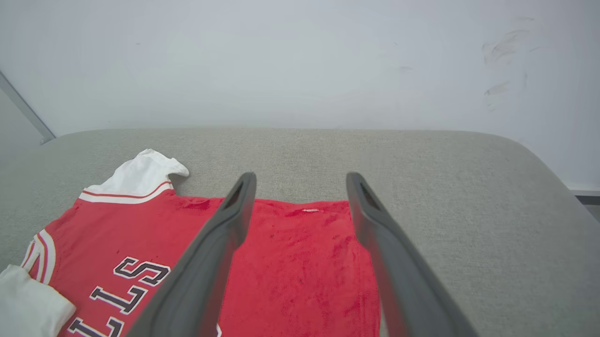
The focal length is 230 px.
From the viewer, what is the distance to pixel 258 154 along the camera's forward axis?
0.399 meters

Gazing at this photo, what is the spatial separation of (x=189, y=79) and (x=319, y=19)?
36.7 centimetres

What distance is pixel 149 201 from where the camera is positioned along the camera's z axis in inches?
12.79

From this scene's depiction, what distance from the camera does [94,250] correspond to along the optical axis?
0.277m

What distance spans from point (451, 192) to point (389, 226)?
0.283 m

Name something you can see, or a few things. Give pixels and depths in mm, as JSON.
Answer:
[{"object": "garment", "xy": [290, 253], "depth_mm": 249}]

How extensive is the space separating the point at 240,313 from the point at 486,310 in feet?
0.743

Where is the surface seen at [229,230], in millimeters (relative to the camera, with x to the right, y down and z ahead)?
(-23, 22, 78)

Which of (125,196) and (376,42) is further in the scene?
(376,42)

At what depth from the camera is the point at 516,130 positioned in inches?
21.60

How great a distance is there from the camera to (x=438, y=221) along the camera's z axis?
0.885 feet

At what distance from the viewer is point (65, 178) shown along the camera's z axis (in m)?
0.402

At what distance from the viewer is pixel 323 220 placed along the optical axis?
0.277 meters

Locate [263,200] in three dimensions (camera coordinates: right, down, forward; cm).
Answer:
(-4.6, 4.5, 30.3)

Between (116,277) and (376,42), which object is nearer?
(116,277)

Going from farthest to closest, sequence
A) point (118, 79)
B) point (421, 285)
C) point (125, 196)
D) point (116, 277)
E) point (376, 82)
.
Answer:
point (118, 79), point (376, 82), point (125, 196), point (116, 277), point (421, 285)

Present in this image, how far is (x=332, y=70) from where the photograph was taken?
0.535 m

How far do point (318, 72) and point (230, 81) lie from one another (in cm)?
22.7
